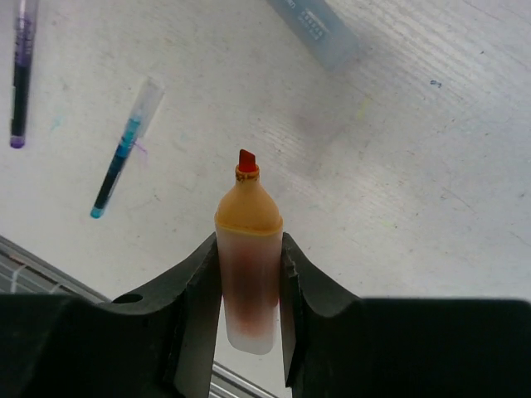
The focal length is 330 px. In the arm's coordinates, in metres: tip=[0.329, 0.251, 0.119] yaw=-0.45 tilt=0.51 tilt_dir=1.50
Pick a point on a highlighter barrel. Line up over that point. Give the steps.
Highlighter barrel: at (248, 282)
Going straight down, the gripper lands at: (251, 240)
Gap right in the picture ~ 0.004 m
Gap up in the picture ~ -0.005 m
Picture right, in the arm's axes = (cos(yaw), sin(yaw)) = (cos(-0.45), sin(-0.45)) = (0.900, -0.435)
Picture up, in the arm's axes = (-sin(yaw), cos(yaw)) = (0.435, 0.900)
Move = gap right * picture right + gap up * picture up = 0.004 * (0.900, -0.435) + (-0.005) * (0.435, 0.900) = (0.001, -0.006) m
New position = tip + move = (0.329, 0.251) + (0.001, -0.006) = (0.330, 0.245) m
Length of the move = sqrt(0.001**2 + (-0.006)**2) = 0.006 m
Lined up before the move (within 0.02 m)? 0.006 < 0.02, so yes
